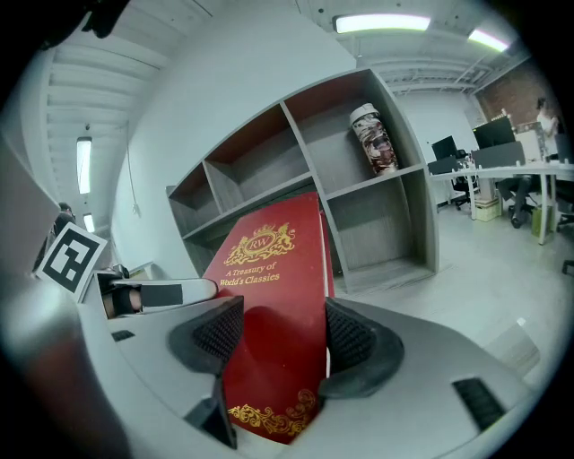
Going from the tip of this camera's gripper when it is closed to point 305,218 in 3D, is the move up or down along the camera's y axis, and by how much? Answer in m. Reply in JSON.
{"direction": "up", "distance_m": 0.066}

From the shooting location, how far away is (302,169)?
16.30 inches

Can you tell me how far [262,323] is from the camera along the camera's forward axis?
3.74 inches

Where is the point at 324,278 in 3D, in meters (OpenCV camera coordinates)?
(0.031, 0.038, 0.101)

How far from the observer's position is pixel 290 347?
76 millimetres

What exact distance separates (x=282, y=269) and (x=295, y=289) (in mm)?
21

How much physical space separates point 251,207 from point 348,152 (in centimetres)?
35.5

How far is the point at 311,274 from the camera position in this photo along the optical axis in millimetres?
105

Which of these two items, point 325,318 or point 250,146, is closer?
point 325,318

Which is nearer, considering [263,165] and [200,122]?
[263,165]

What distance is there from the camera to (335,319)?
7.2 cm

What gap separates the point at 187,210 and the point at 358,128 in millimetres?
744

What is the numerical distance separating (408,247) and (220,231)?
741mm

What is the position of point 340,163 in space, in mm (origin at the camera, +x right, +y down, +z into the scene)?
(168, -205, 372)

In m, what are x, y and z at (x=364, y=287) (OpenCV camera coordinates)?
(0.221, 0.158, 0.329)

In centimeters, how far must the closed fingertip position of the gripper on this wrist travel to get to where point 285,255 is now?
3.4

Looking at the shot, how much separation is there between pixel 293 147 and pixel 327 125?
0.422 feet

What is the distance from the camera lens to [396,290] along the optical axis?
0.261 metres

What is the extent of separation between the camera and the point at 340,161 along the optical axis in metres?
0.371

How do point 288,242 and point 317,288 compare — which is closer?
point 317,288

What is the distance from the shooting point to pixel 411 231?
344 millimetres

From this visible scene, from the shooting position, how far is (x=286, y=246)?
0.418 ft

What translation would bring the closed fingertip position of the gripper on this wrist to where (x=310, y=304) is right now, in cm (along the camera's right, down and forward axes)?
(2.6, 0.2, -1.4)

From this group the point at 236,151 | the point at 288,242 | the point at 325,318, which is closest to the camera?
the point at 325,318

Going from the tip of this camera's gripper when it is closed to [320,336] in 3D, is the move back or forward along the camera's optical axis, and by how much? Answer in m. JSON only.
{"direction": "back", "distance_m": 0.033}

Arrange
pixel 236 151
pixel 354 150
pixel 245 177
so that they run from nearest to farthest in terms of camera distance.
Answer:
pixel 354 150 → pixel 236 151 → pixel 245 177

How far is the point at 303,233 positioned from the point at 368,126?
0.344 meters
